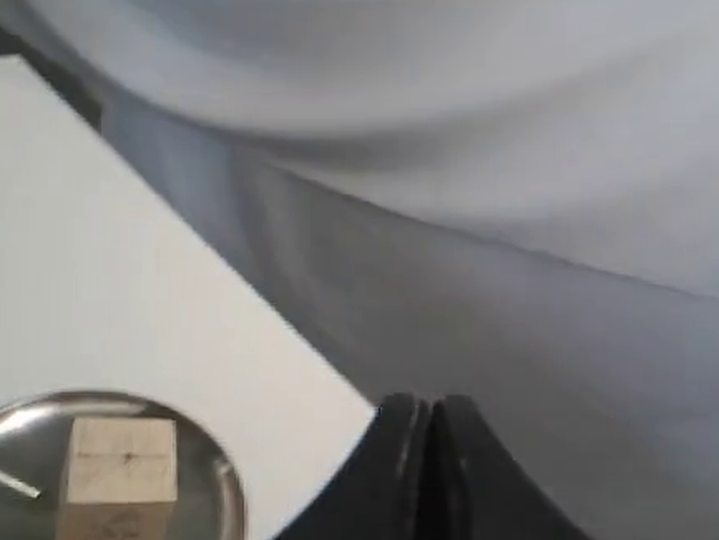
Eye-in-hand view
Operator: Which is the more distant of pixel (181, 439) and pixel (460, 353)?
Robot: pixel (460, 353)
Operator: Which is the more distant of pixel (454, 210) and pixel (19, 462)?
Robot: pixel (454, 210)
Operator: Which is the more distant of pixel (397, 200) and pixel (136, 125)?
Robot: pixel (136, 125)
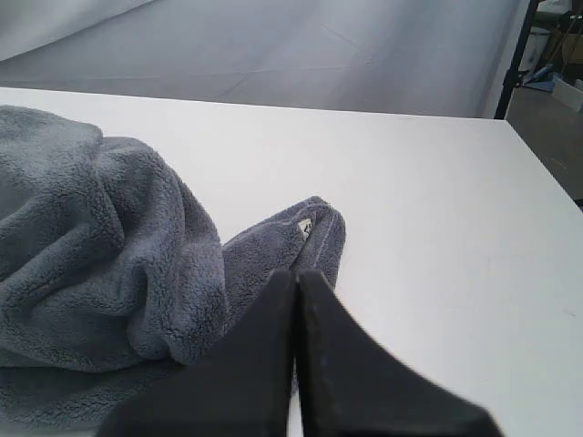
Operator: Which is the more distant of pixel (259, 86) and pixel (91, 128)?
Robot: pixel (259, 86)
Operator: Which is the more distant of pixel (122, 79) and pixel (308, 204)?
Robot: pixel (122, 79)
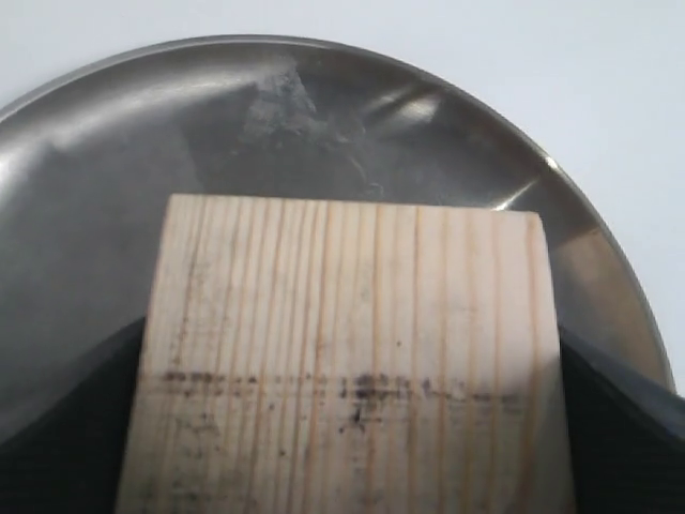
Operator: Which is the more distant of pixel (249, 225) and pixel (379, 85)?
Robot: pixel (379, 85)
Operator: Which is the more distant of pixel (154, 194) and pixel (620, 135)?
Robot: pixel (620, 135)
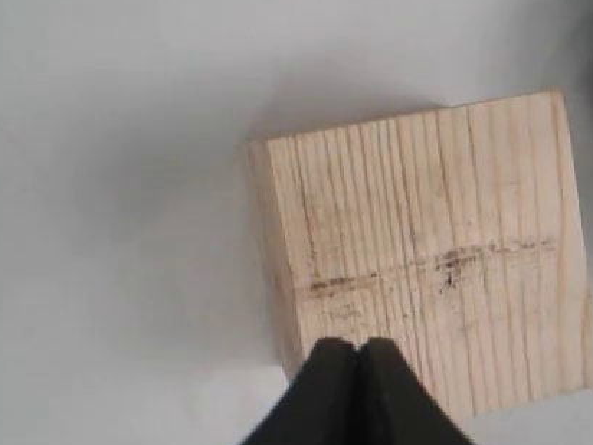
Operator: Which is the more distant of pixel (423, 439) and pixel (246, 65)?
Robot: pixel (246, 65)
Operator: Which is the more distant of pixel (541, 336) and pixel (82, 297)?
Robot: pixel (82, 297)
